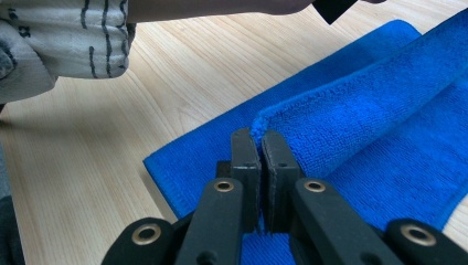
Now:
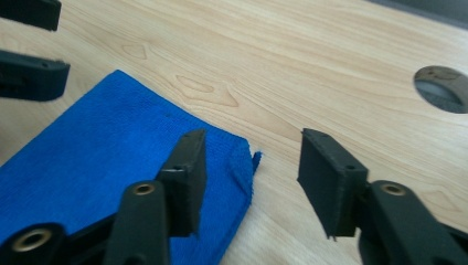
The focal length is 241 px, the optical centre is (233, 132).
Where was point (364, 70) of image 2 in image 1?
out of view
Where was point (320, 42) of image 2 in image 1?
out of view
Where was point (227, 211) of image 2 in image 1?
out of view
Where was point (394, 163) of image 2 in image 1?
out of view
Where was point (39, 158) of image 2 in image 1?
[345, 59]
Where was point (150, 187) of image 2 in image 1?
on the gripper
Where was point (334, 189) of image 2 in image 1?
on the gripper
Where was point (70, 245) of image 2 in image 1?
on the gripper
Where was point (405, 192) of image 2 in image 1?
on the gripper
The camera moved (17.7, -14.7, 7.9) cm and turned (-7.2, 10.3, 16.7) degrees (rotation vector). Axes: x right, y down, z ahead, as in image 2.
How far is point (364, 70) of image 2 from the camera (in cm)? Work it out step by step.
In image 1: out of view, so can't triangulate
Depth ≈ 20.4 cm
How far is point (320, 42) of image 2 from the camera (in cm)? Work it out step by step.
In image 1: out of view, so can't triangulate
Depth ≈ 22.3 cm
